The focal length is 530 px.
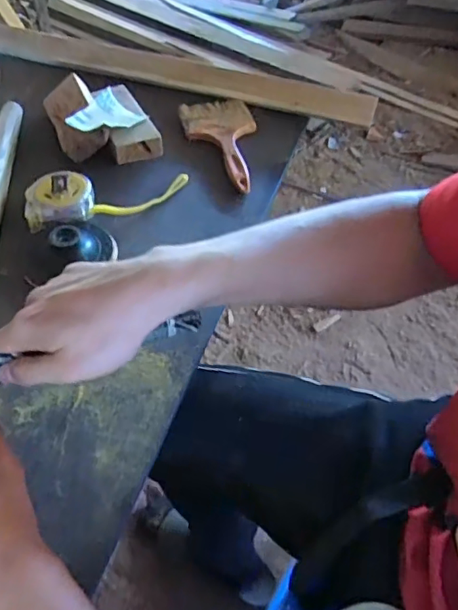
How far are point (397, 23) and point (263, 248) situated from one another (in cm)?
226.6

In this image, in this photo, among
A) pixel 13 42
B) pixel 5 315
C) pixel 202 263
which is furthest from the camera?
pixel 13 42

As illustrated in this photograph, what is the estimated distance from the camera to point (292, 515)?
0.59 meters

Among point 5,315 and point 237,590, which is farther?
point 237,590

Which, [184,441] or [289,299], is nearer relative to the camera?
[289,299]

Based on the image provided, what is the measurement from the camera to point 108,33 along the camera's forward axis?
227.5 cm

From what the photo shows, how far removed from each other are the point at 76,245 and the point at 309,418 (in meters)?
0.32

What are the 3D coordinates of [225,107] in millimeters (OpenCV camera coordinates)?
(-5, -263, 684)

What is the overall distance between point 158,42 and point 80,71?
158.9 centimetres

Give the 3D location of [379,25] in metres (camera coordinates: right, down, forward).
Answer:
(0.640, -1.204, 2.222)

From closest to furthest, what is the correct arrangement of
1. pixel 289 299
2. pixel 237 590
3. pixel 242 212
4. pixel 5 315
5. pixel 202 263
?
1. pixel 202 263
2. pixel 289 299
3. pixel 5 315
4. pixel 242 212
5. pixel 237 590

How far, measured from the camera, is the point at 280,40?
7.573 ft

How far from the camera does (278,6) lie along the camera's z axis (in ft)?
7.96

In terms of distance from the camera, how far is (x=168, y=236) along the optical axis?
0.55 m

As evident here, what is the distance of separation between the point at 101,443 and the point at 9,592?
132mm

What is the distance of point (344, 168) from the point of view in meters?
1.85

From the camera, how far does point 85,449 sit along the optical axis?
1.317 ft

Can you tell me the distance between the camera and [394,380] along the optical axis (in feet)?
4.37

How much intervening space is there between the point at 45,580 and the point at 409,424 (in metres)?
0.42

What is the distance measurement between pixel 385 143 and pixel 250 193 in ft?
4.83

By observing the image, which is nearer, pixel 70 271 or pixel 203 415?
pixel 70 271

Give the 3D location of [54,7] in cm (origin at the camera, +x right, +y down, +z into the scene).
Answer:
(-80.2, -137.1, 227.3)

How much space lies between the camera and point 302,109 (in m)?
0.68
